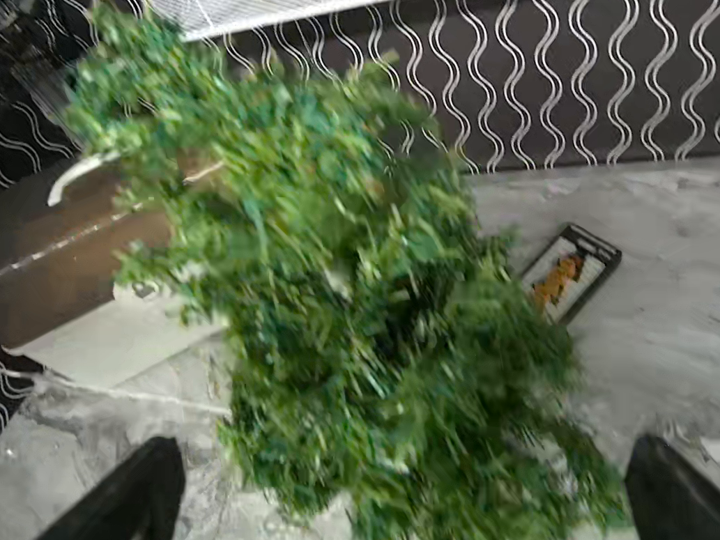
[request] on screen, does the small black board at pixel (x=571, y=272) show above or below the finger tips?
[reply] above
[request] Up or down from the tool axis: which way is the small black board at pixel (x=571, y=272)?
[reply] down
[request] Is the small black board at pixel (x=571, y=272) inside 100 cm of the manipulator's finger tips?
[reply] yes
